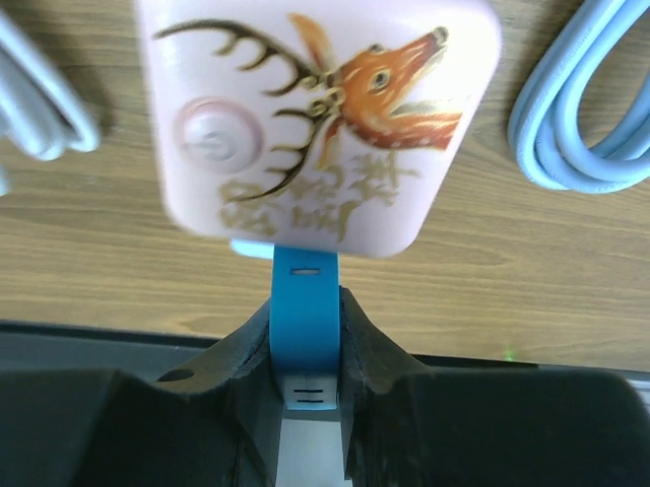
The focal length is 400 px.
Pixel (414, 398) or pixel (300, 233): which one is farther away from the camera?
Probably pixel (300, 233).
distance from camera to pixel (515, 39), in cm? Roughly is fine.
Around 14 cm.
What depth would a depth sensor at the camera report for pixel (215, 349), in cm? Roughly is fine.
Looks like 9 cm.
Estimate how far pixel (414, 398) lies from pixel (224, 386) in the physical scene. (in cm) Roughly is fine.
They're about 4 cm apart.
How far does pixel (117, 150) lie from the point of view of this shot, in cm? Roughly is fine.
Approximately 18 cm.
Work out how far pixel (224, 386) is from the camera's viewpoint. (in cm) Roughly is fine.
Roughly 7 cm from the viewpoint.
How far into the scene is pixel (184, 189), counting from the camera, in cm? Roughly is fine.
Roughly 8 cm from the viewpoint.
